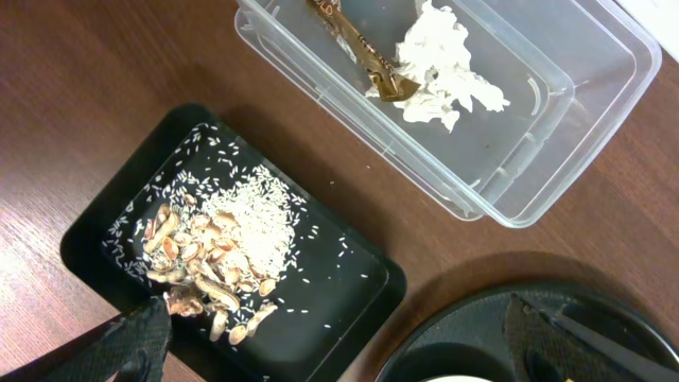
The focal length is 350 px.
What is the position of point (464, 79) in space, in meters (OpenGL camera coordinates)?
(0.121, 0.110, -0.335)

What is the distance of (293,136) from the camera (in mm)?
354

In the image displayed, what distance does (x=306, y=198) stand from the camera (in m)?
0.349

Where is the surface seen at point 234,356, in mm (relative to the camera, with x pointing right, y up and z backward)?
(-105, -164, -342)

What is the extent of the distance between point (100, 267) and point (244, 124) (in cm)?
19.6

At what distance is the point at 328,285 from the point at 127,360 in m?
0.280

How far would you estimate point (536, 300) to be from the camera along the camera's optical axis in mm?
353

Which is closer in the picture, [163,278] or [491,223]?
[163,278]

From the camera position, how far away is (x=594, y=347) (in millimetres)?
64

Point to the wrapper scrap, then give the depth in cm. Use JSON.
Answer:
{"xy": [366, 57], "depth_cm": 32.0}

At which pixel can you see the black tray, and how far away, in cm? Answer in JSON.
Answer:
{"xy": [350, 309], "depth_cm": 34.9}

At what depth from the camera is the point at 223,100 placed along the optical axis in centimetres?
35.1

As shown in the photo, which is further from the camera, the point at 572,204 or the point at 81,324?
the point at 572,204

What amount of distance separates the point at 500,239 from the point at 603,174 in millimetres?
136

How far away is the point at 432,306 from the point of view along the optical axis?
1.164 feet

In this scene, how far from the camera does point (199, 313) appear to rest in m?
0.340

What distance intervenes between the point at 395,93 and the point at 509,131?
13.7cm

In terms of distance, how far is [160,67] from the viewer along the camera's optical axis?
350 millimetres

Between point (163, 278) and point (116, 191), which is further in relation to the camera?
point (163, 278)
